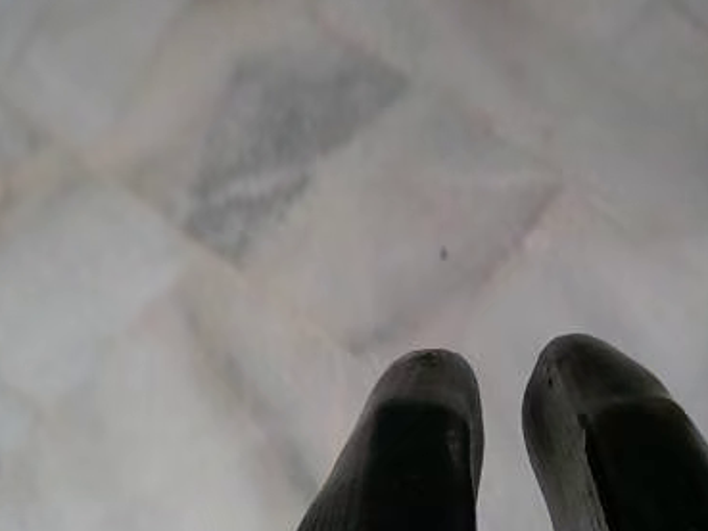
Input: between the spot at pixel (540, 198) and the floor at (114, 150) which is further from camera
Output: the floor at (114, 150)
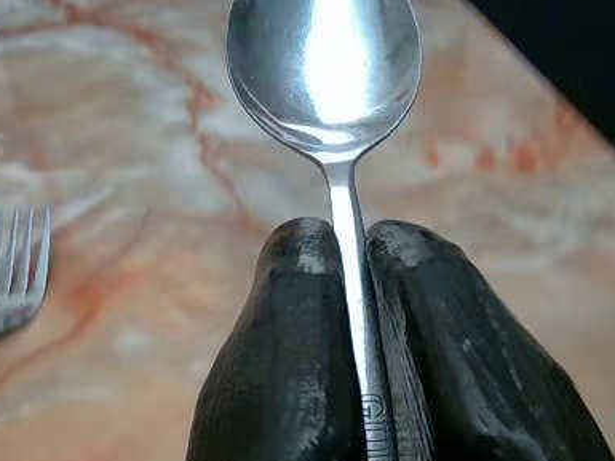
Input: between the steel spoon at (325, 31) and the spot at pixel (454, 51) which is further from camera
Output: the spot at pixel (454, 51)
